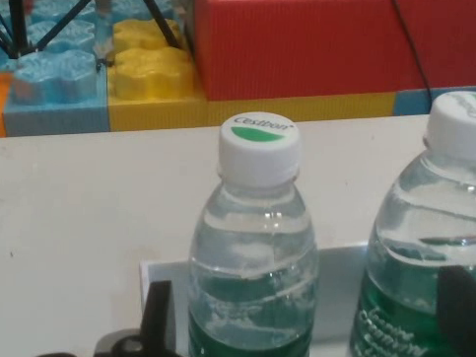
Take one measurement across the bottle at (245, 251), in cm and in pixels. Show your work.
Real size ≈ 5.4 cm
Opposite edges: (191, 250), (316, 254)
Apparent size = √((316 − 191)² + (254 − 250)²) = 125 px
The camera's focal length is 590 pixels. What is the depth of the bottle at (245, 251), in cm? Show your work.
Depth = focal length × real size / apparent size = 590 × 5.4 / 125 = 25.5 cm
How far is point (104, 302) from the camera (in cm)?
41.6
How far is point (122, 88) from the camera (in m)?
0.900
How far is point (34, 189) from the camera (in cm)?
52.9
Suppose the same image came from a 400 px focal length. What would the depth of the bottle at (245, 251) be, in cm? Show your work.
Depth = focal length × real size / apparent size = 400 × 5.4 / 125 = 17.3 cm
